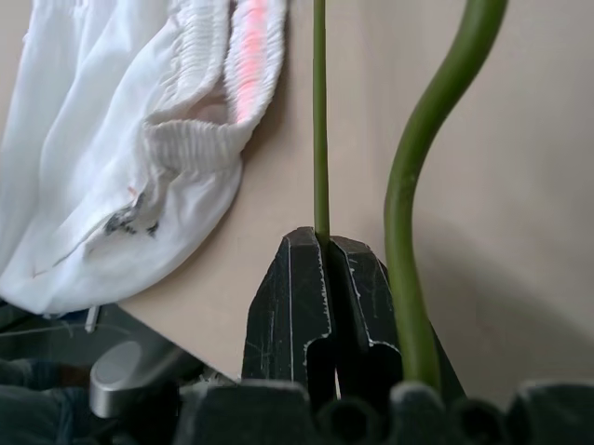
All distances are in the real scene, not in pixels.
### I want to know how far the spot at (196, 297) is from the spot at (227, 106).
around 89 millimeters

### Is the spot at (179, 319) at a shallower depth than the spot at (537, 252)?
no

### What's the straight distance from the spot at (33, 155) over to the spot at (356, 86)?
around 277 millimeters

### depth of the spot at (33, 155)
around 291 millimeters

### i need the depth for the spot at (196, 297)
around 172 millimeters

